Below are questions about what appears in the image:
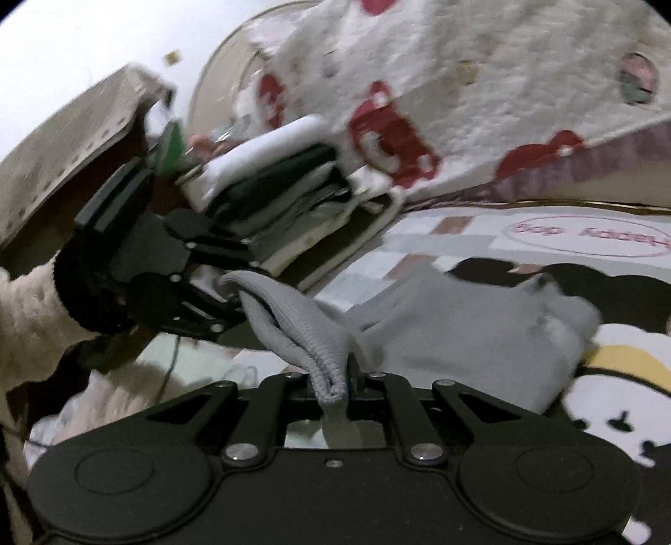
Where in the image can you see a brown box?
(71, 143)

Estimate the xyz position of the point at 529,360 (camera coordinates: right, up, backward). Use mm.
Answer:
(153, -55, -205)

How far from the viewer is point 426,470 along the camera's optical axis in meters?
0.05

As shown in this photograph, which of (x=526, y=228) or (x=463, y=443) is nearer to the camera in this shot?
(x=463, y=443)

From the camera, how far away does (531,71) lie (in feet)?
0.97

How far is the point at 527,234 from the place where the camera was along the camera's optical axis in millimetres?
385

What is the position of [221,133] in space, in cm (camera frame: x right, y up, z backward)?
(-42.2, 59.0, -101.7)

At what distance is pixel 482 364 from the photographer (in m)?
0.24

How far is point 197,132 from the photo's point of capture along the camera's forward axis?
119.9cm

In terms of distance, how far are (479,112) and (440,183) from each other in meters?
0.19

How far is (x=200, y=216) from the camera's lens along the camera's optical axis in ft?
0.90

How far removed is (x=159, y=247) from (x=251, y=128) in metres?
0.96

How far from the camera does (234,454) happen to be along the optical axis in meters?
0.06

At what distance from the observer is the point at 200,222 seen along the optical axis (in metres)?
0.27

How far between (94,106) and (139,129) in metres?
0.16

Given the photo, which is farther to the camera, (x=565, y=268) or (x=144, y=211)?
(x=565, y=268)

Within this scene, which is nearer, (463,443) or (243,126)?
(463,443)

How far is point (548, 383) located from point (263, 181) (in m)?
0.45
